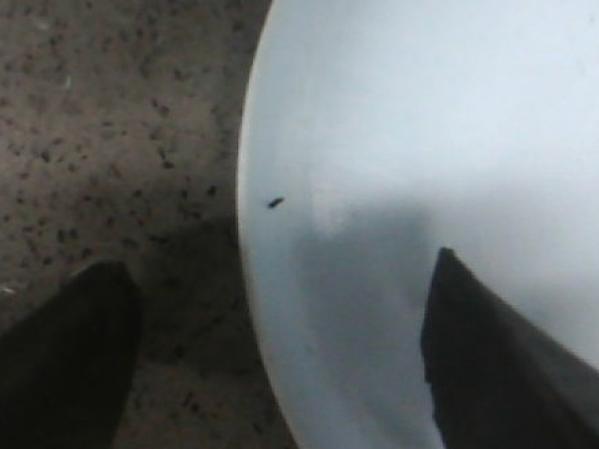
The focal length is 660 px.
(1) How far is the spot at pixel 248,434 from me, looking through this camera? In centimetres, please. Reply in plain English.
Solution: The distance between the lens and the spot at pixel 248,434 is 13.5 centimetres.
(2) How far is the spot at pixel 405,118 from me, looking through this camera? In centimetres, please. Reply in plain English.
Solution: The distance between the lens and the spot at pixel 405,118 is 13.3 centimetres.
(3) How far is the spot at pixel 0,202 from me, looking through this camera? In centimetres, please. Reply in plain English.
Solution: The distance between the lens and the spot at pixel 0,202 is 12.5 centimetres.
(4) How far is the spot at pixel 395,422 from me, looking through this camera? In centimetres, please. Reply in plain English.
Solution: The distance between the lens and the spot at pixel 395,422 is 13.8 centimetres.
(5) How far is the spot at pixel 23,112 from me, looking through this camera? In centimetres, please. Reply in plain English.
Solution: The distance between the lens and the spot at pixel 23,112 is 12.4 centimetres.
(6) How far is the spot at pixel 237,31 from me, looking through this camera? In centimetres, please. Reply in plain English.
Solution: The distance between the lens and the spot at pixel 237,31 is 12.8 centimetres.
